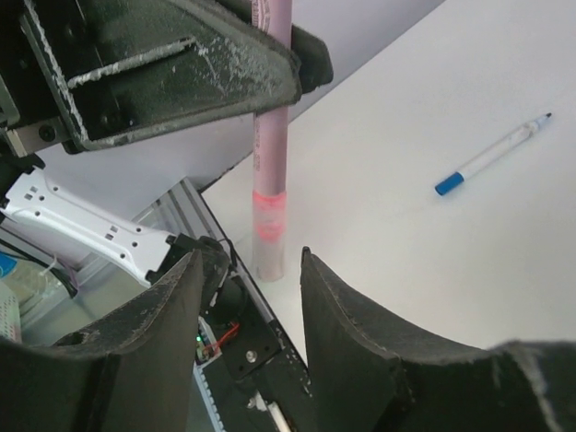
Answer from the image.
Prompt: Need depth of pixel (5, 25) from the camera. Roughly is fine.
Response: Approx. 13 cm.

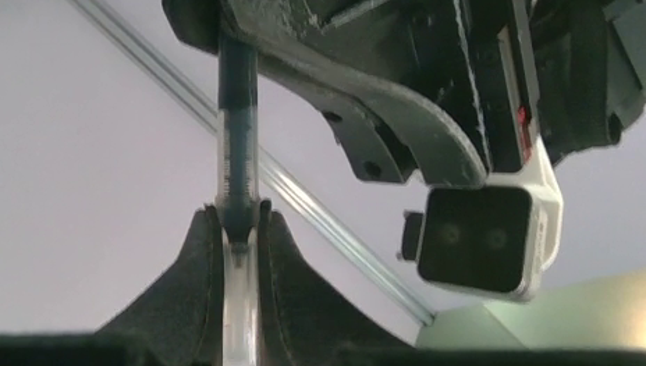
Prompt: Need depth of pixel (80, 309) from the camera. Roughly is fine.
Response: Approx. 81 cm.

